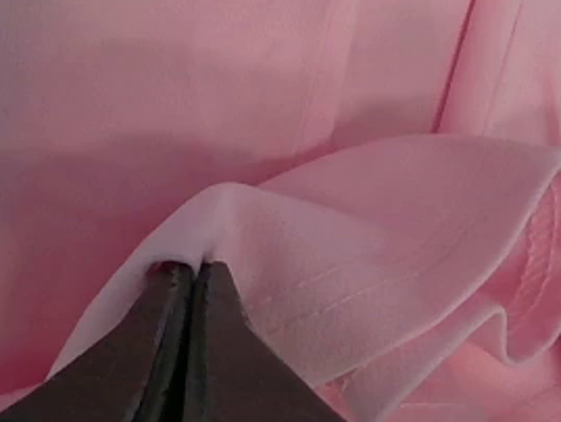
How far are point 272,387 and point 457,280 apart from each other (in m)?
0.100

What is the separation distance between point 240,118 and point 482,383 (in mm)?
111

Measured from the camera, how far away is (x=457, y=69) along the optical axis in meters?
0.250

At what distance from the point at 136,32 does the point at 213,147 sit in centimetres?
3.7

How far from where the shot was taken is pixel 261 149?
0.220 meters

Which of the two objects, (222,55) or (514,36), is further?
(514,36)

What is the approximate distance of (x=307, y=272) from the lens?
17.5cm

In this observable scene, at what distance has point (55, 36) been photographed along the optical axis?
0.586ft

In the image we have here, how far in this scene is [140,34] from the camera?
0.189 meters

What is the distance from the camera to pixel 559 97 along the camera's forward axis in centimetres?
27.5

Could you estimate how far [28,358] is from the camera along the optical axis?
201 millimetres

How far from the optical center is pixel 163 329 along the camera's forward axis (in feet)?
0.349

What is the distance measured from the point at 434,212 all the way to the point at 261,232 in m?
0.045

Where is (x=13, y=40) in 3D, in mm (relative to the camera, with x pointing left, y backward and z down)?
(58, -175, -37)

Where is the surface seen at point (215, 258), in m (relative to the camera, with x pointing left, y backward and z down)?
(0.013, -0.161, 0.009)

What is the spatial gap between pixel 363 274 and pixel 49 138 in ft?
0.254

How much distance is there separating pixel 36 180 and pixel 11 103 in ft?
0.063

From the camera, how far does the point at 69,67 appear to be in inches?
7.19

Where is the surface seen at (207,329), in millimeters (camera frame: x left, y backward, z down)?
(10, -106, 15)
